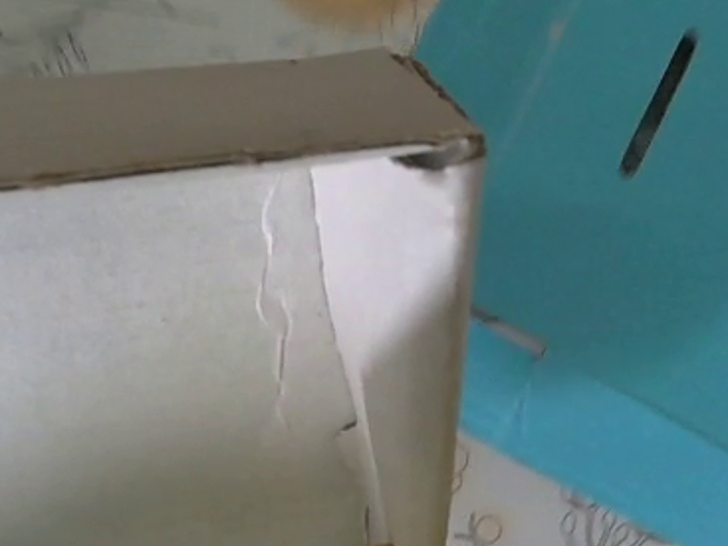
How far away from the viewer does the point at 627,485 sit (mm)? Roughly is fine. Approximately 180 mm.
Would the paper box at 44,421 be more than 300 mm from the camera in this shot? No.
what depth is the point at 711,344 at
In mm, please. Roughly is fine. Roughly 182 mm from the viewpoint.
